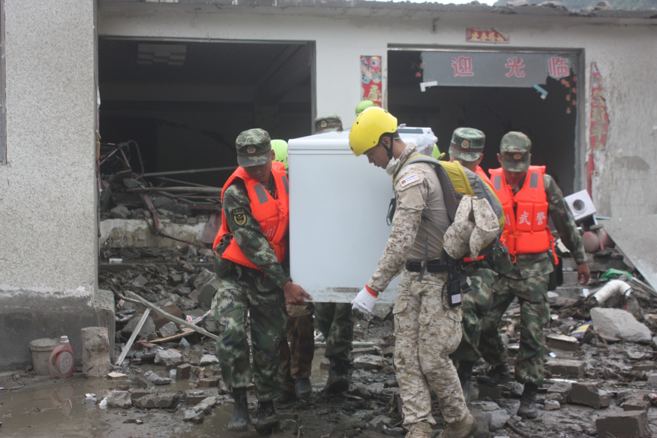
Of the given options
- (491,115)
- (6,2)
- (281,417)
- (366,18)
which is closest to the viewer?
(281,417)

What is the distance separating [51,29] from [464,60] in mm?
5297

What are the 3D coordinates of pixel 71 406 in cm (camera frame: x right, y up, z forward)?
(-178, -130, 404)

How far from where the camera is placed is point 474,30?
313 inches

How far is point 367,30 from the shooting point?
7.66 m

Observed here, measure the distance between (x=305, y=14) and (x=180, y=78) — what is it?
7397 mm

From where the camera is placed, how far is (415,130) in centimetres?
369

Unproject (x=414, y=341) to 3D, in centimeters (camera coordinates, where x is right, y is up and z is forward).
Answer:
(46, -66, 313)

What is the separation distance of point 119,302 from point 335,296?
12.6 feet

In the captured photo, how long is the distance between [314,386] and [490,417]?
1491mm

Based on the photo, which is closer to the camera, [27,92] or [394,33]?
[27,92]

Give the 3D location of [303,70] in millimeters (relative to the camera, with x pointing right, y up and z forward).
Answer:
(-416, 2423, 9516)

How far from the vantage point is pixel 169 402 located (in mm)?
3977

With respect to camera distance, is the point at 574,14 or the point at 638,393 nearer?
the point at 638,393

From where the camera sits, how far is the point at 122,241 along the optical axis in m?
8.80

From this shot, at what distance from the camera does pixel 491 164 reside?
15.7 m

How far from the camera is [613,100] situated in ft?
27.3

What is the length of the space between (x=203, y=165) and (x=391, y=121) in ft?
46.5

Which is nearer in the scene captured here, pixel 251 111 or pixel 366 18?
pixel 366 18

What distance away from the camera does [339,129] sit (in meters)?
5.96

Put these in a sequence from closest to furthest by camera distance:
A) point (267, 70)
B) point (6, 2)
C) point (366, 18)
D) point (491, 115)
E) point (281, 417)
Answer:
point (281, 417), point (6, 2), point (366, 18), point (267, 70), point (491, 115)

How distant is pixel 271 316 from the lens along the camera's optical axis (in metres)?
3.71

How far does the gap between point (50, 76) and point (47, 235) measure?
4.39 ft
